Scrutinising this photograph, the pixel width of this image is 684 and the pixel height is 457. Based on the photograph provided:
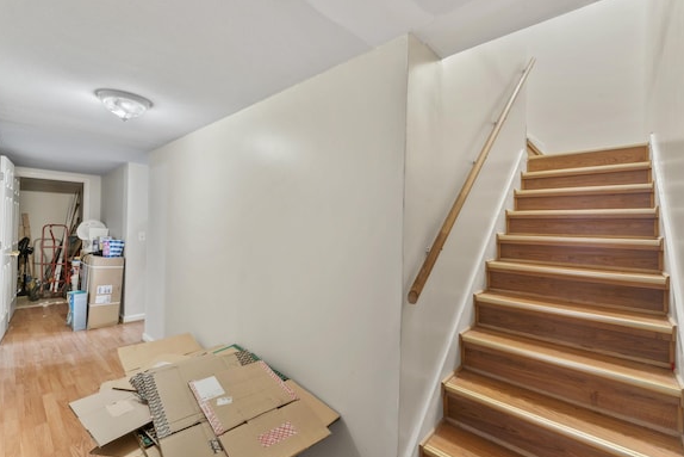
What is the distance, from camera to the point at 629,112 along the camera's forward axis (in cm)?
310

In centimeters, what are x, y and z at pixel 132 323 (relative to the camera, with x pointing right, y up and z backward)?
(-282, -129, -450)

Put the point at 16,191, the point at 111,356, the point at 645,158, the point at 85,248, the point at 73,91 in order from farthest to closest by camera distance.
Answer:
the point at 85,248
the point at 16,191
the point at 111,356
the point at 645,158
the point at 73,91

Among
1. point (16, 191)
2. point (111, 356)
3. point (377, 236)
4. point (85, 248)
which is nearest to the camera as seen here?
point (377, 236)

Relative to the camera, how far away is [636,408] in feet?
4.72

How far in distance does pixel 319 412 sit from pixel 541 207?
2235mm

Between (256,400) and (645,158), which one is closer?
(256,400)

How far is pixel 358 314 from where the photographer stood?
1.59m

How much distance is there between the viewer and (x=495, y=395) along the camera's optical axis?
1.65 metres

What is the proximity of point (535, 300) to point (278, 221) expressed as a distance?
1.67m

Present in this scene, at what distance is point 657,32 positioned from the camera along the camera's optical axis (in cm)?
234

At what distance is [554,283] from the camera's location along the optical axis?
2.01m

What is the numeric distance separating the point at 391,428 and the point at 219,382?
931 millimetres

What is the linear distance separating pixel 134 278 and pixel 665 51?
19.2 ft

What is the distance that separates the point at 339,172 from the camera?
167 cm

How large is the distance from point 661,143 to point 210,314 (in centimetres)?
344

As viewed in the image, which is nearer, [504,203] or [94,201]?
[504,203]

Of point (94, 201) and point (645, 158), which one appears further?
point (94, 201)

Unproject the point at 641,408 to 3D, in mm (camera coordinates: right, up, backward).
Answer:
(1321, -792, -1428)

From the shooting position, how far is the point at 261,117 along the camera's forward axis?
2.19 metres

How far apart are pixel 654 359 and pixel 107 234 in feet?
20.7

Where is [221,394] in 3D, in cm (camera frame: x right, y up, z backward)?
(-61, -84, -169)

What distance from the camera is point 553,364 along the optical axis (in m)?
1.62
